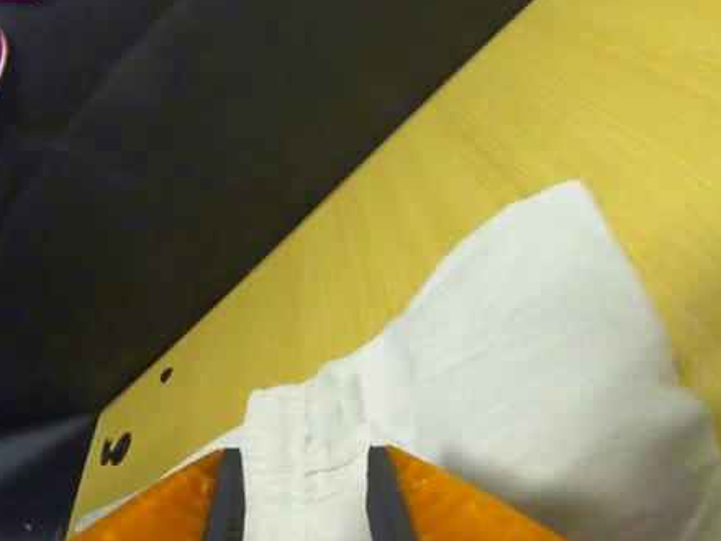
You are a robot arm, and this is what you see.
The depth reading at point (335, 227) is 45.1 centimetres.
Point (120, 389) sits 62.1 centimetres from the camera.
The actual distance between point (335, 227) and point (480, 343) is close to 23.0 centimetres.
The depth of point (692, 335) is 17.7 centimetres.
